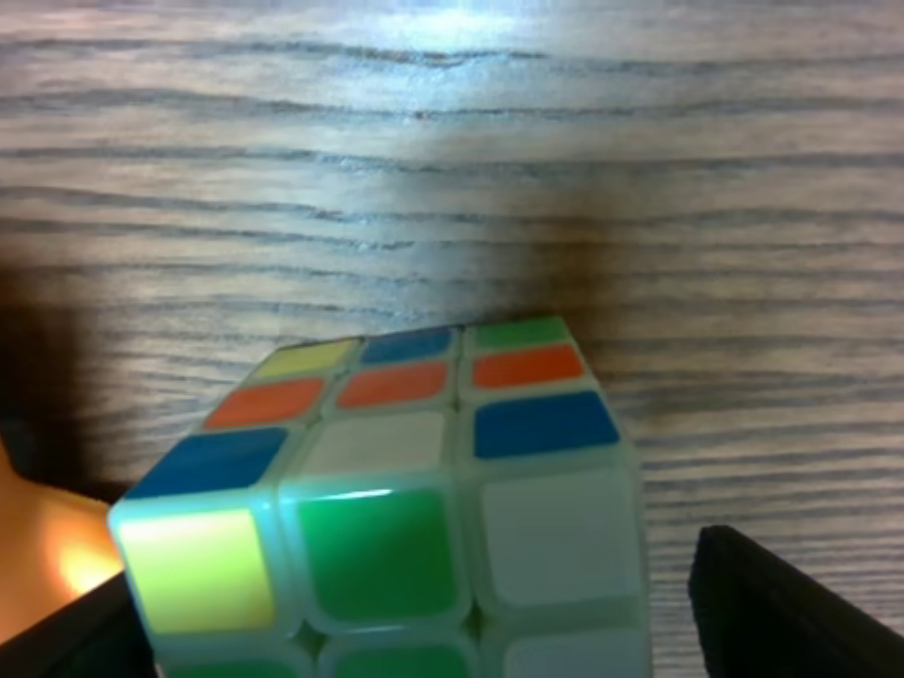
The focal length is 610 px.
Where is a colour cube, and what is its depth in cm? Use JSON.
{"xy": [377, 530], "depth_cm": 6.1}
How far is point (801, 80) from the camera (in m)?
0.100
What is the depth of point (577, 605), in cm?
6.1
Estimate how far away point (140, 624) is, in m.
0.068
